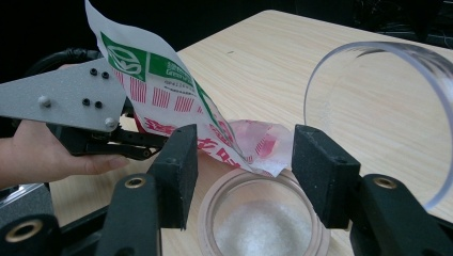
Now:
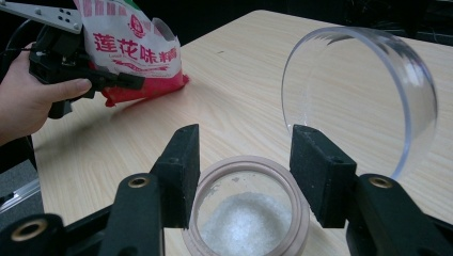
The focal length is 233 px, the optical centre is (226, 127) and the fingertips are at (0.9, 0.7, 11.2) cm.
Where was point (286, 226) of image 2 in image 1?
[302, 237]
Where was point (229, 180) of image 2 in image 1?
[243, 189]
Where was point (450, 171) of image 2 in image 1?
out of view
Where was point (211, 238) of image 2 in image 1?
[225, 247]
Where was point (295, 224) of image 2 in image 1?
[316, 238]
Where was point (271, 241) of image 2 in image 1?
[287, 252]
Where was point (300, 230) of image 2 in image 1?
[322, 246]
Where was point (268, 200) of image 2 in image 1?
[282, 208]
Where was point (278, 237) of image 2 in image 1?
[294, 248]
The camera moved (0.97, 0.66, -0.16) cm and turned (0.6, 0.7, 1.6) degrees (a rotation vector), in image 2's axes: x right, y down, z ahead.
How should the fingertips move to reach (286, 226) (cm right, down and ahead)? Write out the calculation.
In image 1: (302, 237)
Lens distortion: small
With the camera's turn undone = (302, 237) rotated by (-0.6, -0.7, -1.6) degrees = (302, 237)
Shift in x = 302 - 286 = 16 px
Pixels from centre = 302 - 226 = 76 px
Depth = (focal length · move right - pixels from centre · move ahead) / shift = (233 · 0.97 - 76 · (-0.16)) / 16 = (226.01 - (-12.16)) / 16 = 238.17 / 16 = 14.9 cm
Right of the camera = (x - centre x) · depth / focal length = (286 - 226) · 14.9 / 233 = 3.8 cm
Down from the camera = (y - centre y) · depth / focal length = (226 - 127) · 14.9 / 233 = 6.3 cm
Offset = (right, down, depth) - fingertips = (3.8, 6.3, 14.9) - (0.9, 0.7, 11.2) = (2.9, 5.6, 3.7) cm
Between the fingers? no
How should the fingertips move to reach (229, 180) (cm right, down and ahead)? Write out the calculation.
In image 1: (243, 189)
Lens distortion: small
With the camera's turn undone = (243, 189) rotated by (-0.6, -0.7, -1.6) degrees = (242, 191)
Shift in x = 242 - 229 = 13 px
Pixels from centre = 242 - 226 = 16 px
Depth = (focal length · move right - pixels from centre · move ahead) / shift = (233 · 0.97 - 16 · (-0.16)) / 13 = (226.01 - (-2.56)) / 13 = 228.57 / 13 = 17.6 cm
Right of the camera = (x - centre x) · depth / focal length = (229 - 226) · 17.6 / 233 = 0.2 cm
Down from the camera = (y - centre y) · depth / focal length = (180 - 127) · 17.6 / 233 = 4.0 cm
Offset = (right, down, depth) - fingertips = (0.2, 4.0, 17.6) - (0.9, 0.7, 11.2) = (-0.7, 3.3, 6.4) cm
Between the fingers? no
